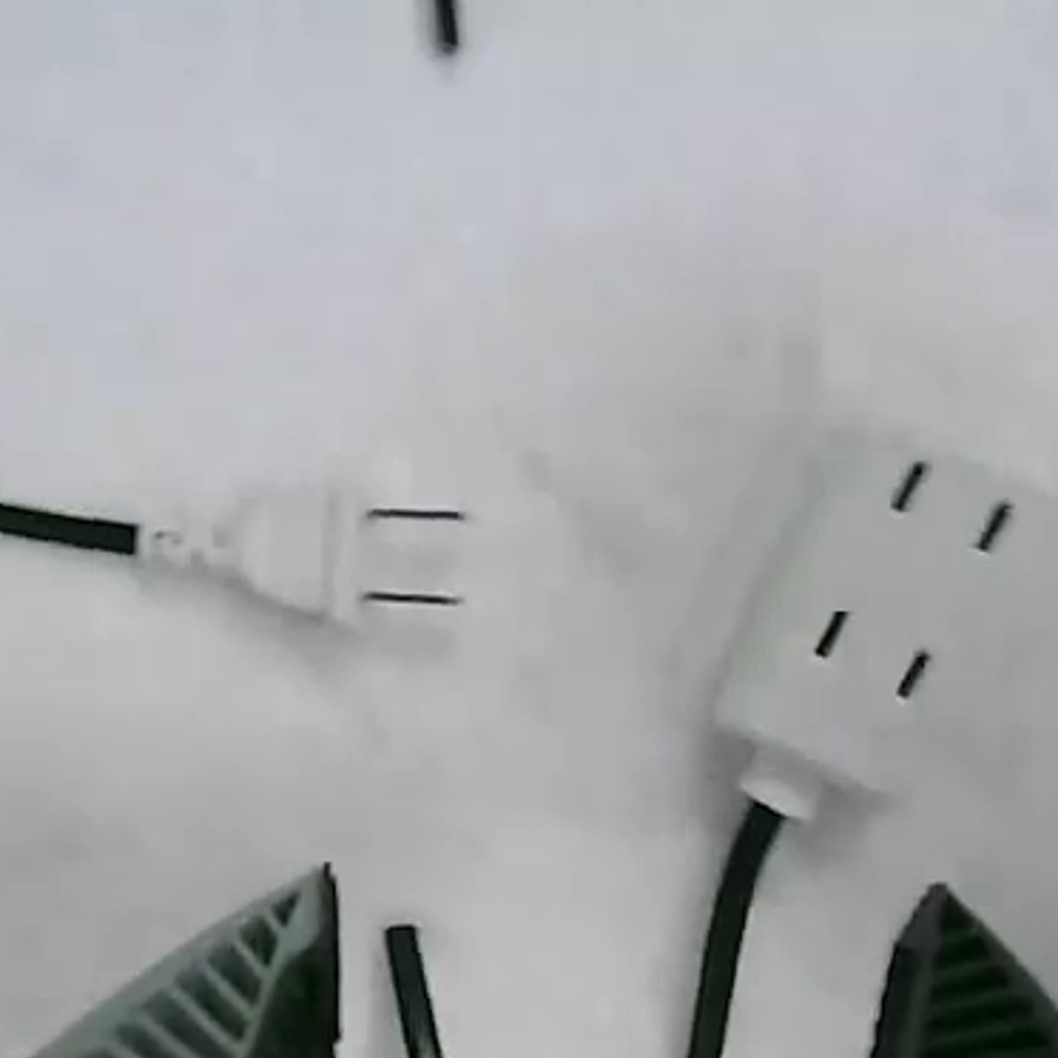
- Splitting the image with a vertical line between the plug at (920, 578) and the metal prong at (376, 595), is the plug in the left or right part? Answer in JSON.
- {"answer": "right"}
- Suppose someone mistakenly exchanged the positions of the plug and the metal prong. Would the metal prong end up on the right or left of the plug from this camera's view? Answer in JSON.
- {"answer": "right"}
